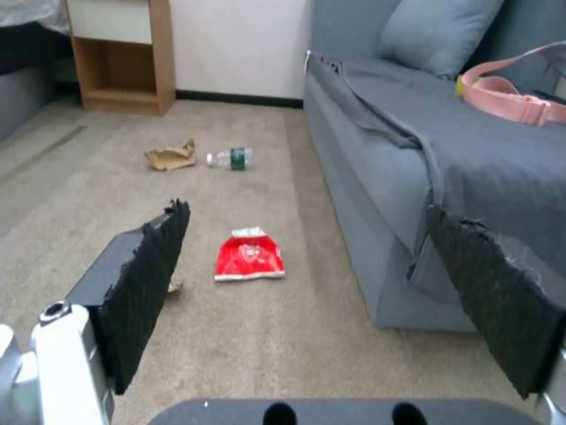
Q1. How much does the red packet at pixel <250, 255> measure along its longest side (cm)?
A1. 15.0 cm

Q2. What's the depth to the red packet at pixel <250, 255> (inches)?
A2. 26.9 in

